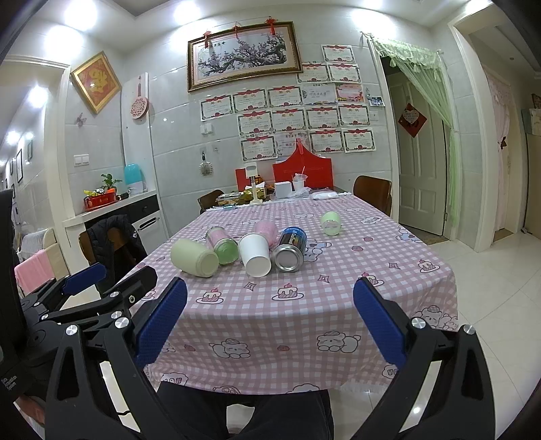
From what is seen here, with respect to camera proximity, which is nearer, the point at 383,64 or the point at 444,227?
the point at 383,64

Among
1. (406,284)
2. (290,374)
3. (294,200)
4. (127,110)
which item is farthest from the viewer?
(127,110)

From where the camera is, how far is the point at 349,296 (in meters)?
0.32

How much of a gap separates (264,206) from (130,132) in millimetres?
1593

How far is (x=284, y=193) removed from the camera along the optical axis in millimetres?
1266

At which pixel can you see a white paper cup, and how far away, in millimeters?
[254, 254], 418 millimeters

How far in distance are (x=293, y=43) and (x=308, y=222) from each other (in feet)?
5.26

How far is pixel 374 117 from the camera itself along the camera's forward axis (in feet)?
4.77

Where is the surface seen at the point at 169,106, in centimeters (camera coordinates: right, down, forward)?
(-90.3, -102.4, 151.2)

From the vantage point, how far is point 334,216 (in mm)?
590

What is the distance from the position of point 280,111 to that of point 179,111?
2.870 feet

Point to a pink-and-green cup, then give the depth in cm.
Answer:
(221,244), 48.2 cm

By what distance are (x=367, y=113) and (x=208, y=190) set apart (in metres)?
1.51

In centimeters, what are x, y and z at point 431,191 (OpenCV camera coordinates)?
(190.5, -33.7, 189.9)

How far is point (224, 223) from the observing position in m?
0.87

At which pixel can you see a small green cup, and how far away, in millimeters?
[329, 222], 582 millimeters

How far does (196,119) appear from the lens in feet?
5.07

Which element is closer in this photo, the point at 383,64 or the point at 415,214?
the point at 383,64

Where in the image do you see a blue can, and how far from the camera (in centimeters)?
(289, 248), 41.1 centimeters

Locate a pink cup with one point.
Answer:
[266, 229]

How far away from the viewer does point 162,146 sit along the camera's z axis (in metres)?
1.62

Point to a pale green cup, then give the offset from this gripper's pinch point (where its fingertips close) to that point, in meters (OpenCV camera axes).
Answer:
(193, 258), offset (-0.165, 0.044, 0.294)

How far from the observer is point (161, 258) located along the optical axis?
0.58 meters
